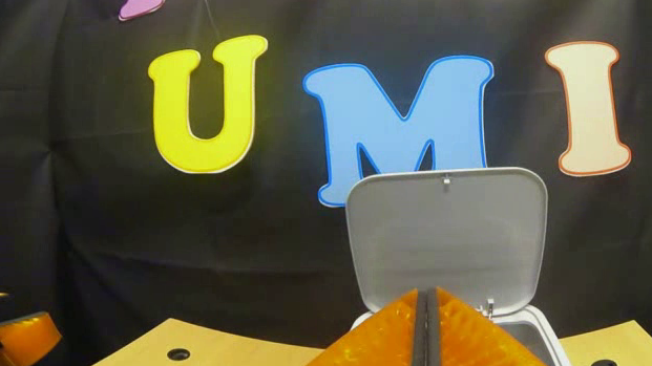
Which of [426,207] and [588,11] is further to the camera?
[588,11]

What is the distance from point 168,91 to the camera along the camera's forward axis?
2.208 ft

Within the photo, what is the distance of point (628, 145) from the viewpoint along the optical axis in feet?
1.523

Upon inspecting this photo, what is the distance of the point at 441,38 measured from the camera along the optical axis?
54.6cm

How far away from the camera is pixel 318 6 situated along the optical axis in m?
0.600

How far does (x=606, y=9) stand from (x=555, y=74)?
9.44 inches

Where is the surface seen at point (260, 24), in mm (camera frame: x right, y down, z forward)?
(-158, -360, 626)

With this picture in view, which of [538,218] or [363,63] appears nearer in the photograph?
[538,218]

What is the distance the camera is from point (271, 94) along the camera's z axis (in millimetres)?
641

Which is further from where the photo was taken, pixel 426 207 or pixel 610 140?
pixel 610 140

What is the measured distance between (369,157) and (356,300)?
0.335 m

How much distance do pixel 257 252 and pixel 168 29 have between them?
1.950 feet

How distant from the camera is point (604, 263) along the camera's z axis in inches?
20.13

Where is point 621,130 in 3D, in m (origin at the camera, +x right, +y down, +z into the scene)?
(0.570, -0.108, 0.466)

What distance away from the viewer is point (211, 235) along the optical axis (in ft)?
2.340

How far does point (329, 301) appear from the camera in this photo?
2.233ft

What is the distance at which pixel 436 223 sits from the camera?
0.991 ft

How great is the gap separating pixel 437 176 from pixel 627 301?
27.04 inches

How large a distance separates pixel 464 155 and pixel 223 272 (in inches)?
23.20

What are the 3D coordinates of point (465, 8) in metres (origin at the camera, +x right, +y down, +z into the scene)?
(0.248, -0.382, 0.526)

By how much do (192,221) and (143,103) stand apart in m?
0.326
